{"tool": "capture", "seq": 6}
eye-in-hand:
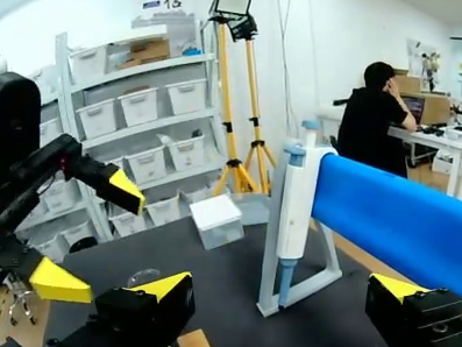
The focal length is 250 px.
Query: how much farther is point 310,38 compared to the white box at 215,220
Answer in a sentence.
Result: Compared with the white box at 215,220, point 310,38 is farther from the lens by 1.9 m.
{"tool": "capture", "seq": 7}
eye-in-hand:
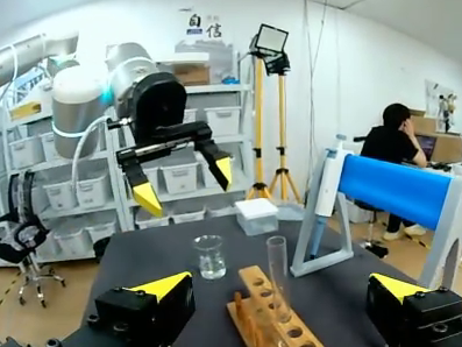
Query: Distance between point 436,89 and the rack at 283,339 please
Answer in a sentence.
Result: The direct distance between point 436,89 and the rack at 283,339 works out to 4.9 m.
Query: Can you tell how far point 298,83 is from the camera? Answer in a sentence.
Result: From the lens, point 298,83 is about 2.6 m away.
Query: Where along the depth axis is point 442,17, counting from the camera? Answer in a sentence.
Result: Point 442,17 has a depth from the camera of 1.8 m.
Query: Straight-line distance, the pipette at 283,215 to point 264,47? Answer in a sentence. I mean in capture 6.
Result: A string stretched from the pipette at 283,215 to point 264,47 would measure 2.4 m.
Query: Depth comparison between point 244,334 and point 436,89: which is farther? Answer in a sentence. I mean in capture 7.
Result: Between point 244,334 and point 436,89, the one lying at greater depth is point 436,89.
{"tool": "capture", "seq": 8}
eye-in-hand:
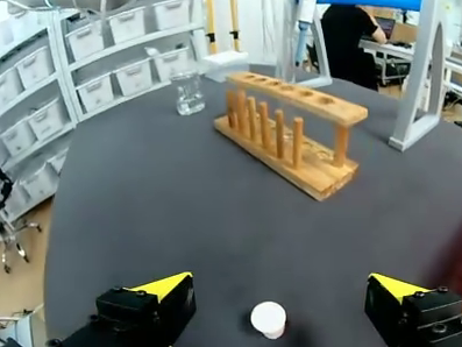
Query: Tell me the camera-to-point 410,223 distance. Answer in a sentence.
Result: The depth of point 410,223 is 0.2 m.
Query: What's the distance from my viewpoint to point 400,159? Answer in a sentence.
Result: Looking through the camera, point 400,159 is about 0.3 m away.
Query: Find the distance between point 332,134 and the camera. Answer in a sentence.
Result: Point 332,134 appears at a camera distance of 0.3 m.
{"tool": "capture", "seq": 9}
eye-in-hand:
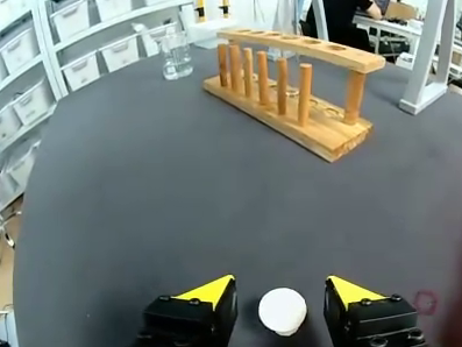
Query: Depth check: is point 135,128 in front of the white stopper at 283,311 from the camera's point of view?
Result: no
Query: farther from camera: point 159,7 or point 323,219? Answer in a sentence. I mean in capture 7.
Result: Looking at point 159,7 and point 323,219, the one further back is point 159,7.
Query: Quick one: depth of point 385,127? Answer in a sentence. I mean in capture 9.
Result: The estimated depth of point 385,127 from the camera is 0.2 m.
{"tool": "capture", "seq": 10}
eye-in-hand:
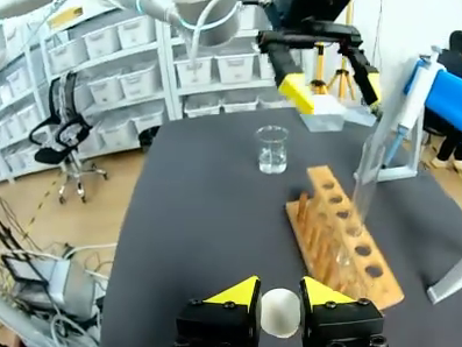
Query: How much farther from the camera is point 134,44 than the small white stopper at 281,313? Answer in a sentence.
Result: The extra depth of point 134,44 over the small white stopper at 281,313 is 1.5 m.
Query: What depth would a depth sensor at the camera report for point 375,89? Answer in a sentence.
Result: Point 375,89 lies at roughly 0.2 m from the camera.
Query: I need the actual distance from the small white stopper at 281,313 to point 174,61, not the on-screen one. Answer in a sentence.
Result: The direct distance between the small white stopper at 281,313 and point 174,61 works out to 2.0 m.
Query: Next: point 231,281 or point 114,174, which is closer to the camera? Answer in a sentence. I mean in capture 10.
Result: Looking at point 231,281 and point 114,174, what sits nearer the lens is point 231,281.
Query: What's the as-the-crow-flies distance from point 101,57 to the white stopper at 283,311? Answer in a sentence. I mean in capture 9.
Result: In the real scene, point 101,57 and the white stopper at 283,311 are separated by 2.0 m, point to point.
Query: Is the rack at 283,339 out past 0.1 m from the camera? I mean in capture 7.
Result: yes
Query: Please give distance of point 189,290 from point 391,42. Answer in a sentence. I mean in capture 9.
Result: From point 189,290 to point 391,42 it is 3.7 m.
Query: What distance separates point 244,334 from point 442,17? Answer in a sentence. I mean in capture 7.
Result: The distance from point 244,334 to point 442,17 is 3.9 m.
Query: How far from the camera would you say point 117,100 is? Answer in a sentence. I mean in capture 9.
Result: The distance between the lens and point 117,100 is 0.4 m.
